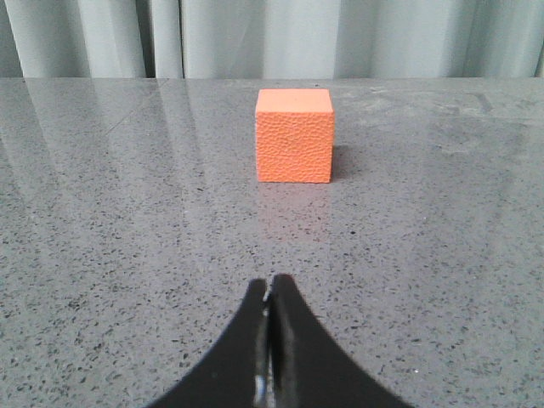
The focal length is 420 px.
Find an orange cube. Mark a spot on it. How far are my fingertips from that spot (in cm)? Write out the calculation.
Where the fingertips would meet: pixel (279, 309), depth ≈ 11.7 cm
Orange cube: pixel (295, 135), depth ≈ 31.9 cm
Forward = object depth - fingertip depth = 31.9 - 11.7 = 20.2 cm
Right of the fingertips ≈ 1.7 cm
Down from the fingertips ≈ -7.7 cm
Straight-line distance = √(forward² + right² + down²) = √(20.2² + 1.7² + (-7.7)²) = 21.7 cm
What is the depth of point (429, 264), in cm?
24.4
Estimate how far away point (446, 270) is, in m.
0.239
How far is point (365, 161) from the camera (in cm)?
37.5
